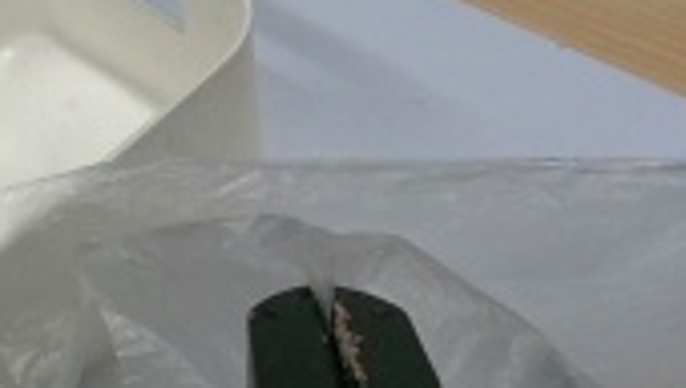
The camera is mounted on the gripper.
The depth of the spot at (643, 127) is 0.38 meters.
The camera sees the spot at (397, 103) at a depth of 0.40 meters.
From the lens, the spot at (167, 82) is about 0.39 meters away.
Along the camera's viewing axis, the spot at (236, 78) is 0.29 meters out.
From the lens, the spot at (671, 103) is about 0.39 meters away.
